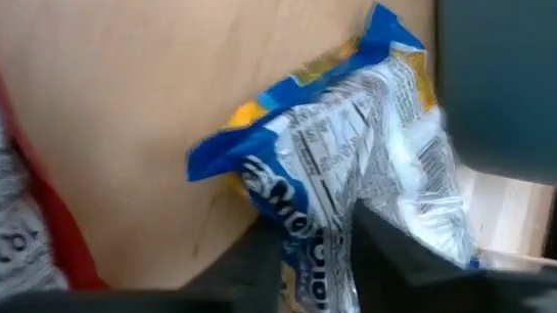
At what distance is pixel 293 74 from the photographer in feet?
0.379

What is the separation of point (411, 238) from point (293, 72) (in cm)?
6.7

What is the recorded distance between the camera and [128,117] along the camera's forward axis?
0.086m

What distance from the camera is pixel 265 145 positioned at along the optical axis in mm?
87

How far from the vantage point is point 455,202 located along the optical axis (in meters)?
0.142

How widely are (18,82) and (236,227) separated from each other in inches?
2.68

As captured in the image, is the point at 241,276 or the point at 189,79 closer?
the point at 241,276

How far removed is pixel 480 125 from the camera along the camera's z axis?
0.171m

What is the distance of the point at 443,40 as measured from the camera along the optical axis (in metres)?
0.179

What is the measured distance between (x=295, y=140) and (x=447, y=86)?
127mm

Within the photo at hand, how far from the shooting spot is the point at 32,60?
74 millimetres

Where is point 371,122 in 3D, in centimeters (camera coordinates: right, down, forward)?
(3.1, -1.1, 11.0)

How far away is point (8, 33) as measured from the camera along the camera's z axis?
0.235 ft

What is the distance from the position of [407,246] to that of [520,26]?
0.130 meters

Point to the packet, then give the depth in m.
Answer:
(356,136), 0.104 m

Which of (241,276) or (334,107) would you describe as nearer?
(241,276)

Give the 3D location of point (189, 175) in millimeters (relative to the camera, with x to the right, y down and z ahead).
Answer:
(-24, 5, 88)

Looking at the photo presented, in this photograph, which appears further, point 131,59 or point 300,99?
point 300,99
